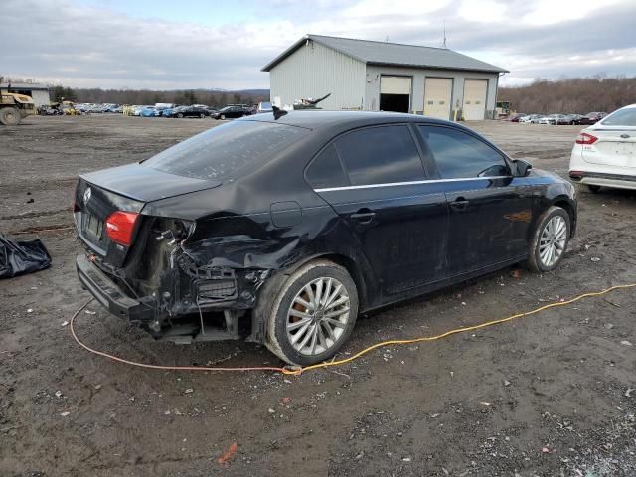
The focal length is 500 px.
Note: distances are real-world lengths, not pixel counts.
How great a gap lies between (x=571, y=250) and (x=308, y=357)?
14.0 feet

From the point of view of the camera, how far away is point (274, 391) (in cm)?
321

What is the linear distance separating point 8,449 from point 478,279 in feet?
13.8

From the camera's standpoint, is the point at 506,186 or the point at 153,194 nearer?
the point at 153,194

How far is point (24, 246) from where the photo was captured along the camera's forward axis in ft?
17.8

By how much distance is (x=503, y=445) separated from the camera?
2.73 m

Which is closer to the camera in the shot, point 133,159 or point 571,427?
point 571,427

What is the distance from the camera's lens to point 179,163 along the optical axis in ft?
12.1

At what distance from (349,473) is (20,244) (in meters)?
4.59

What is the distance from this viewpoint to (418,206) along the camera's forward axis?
3.84 meters

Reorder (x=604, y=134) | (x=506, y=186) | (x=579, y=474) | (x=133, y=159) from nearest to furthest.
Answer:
(x=579, y=474)
(x=506, y=186)
(x=604, y=134)
(x=133, y=159)

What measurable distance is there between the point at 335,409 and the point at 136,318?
1302mm

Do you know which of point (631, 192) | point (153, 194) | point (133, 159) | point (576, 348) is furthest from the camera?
point (133, 159)

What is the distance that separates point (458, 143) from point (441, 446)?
8.56 ft

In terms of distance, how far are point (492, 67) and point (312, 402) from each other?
153 ft

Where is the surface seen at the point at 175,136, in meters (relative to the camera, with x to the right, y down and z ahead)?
(-6.74, -4.81, 23.80)

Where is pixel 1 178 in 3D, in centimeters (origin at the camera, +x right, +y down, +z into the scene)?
(-691, -131, 1099)

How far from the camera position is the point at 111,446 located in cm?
269

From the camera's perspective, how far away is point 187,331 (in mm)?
3119

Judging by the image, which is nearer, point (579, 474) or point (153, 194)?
point (579, 474)

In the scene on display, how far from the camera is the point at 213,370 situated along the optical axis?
11.2ft

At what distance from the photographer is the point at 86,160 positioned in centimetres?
1449

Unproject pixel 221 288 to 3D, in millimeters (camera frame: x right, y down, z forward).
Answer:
(-579, 300, 3008)
